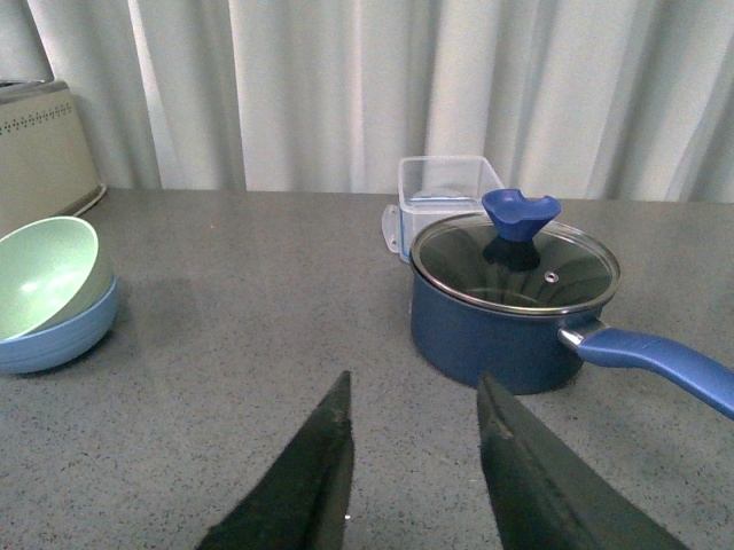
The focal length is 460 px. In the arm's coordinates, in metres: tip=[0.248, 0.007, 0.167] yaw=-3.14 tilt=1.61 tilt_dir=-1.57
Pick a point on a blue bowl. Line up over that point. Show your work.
Blue bowl: pixel (49, 348)
Spot straight below the gripper: below the image
Offset right in the image ≈ -0.271 m
Offset up in the image ≈ 0.220 m
Image right, in the arm's axes = (cos(yaw), sin(yaw)) = (cos(-3.14), sin(-3.14)) = (-1.000, -0.002)
Image up, in the arm's axes = (-sin(yaw), cos(yaw)) = (0.002, -1.000)
Move = offset right × image right + offset up × image up = -0.271 × (-1.000, -0.002) + 0.220 × (0.002, -1.000) = (0.271, -0.219) m
Goal = tip + move = (0.248, 0.007) + (0.271, -0.219) = (0.519, -0.212) m
Distance to move = √(0.271² + (-0.219)²) = 0.348 m
Already lined up (within 0.02 m)? 0.348 ≥ 0.02, so no
